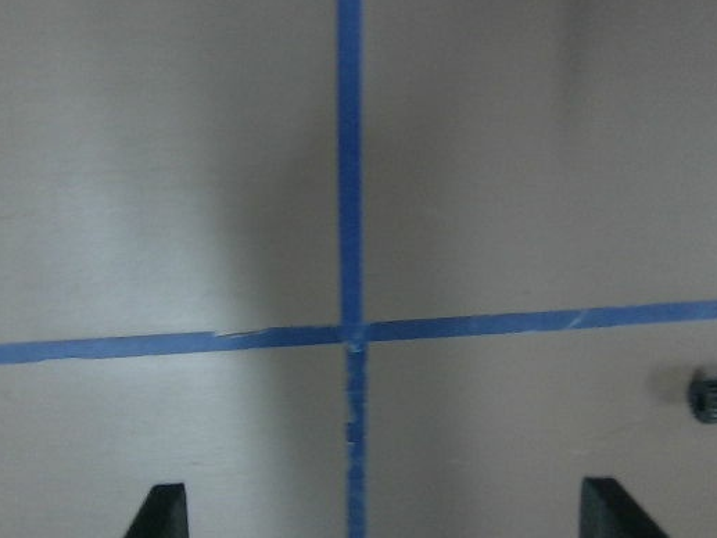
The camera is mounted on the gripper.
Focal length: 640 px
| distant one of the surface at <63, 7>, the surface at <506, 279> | The surface at <506, 279>. |
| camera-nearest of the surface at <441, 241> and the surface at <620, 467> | The surface at <441, 241>. |
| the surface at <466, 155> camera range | 253 mm. |
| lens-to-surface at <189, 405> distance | 275 mm. |
